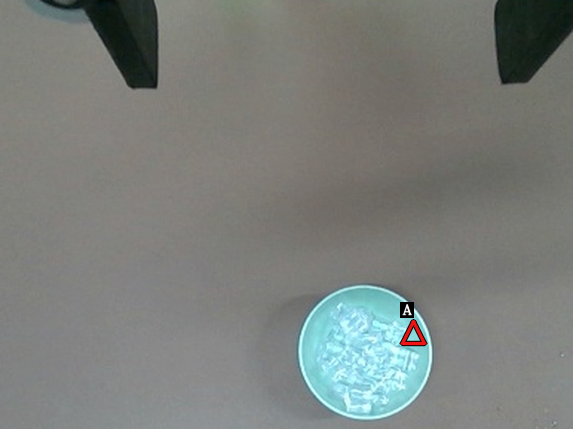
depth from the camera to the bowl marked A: It's 0.599 metres away.
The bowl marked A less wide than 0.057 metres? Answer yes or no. no
